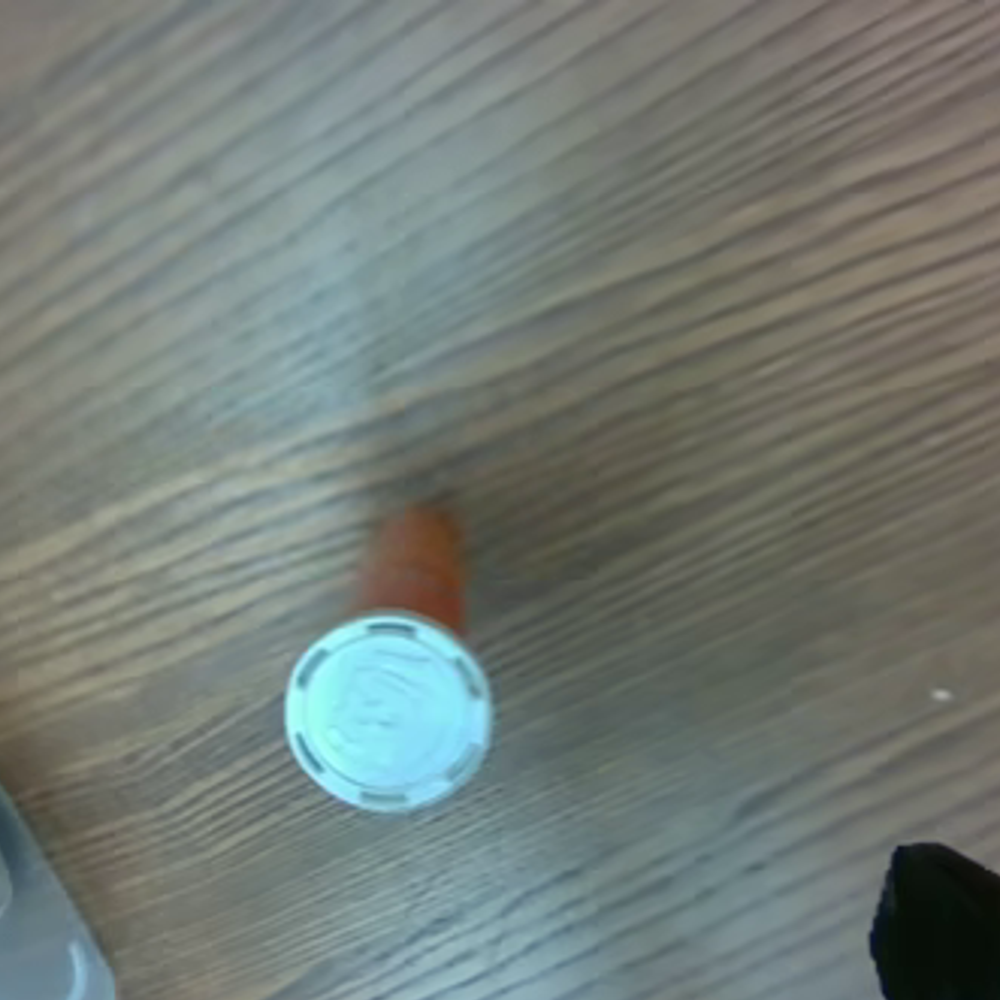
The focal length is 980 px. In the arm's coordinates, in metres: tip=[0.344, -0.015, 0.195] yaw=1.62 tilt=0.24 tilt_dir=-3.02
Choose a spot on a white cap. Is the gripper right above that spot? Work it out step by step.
White cap: pixel (388, 696)
Going straight down, the gripper lands at: (405, 672)
Gap right in the picture ≈ -0.003 m
Gap up in the picture ≈ -0.004 m
Picture right, in the arm's axes = (cos(yaw), sin(yaw)) = (cos(1.62), sin(1.62)) = (-0.049, 0.999)
Picture up, in the arm's axes = (-sin(yaw), cos(yaw)) = (-0.999, -0.049)
Move = gap right × picture right + gap up × picture up = -0.003 × (-0.049, 0.999) + (-0.004) × (-0.999, -0.049) = (0.004, -0.003) m
Goal = tip + move = (0.344, -0.015) + (0.004, -0.003) = (0.348, -0.018) m
Distance to move = √(0.004² + (-0.003)²) = 0.005 m
Lined up (within 0.02 m)? 0.005 < 0.02, so yes
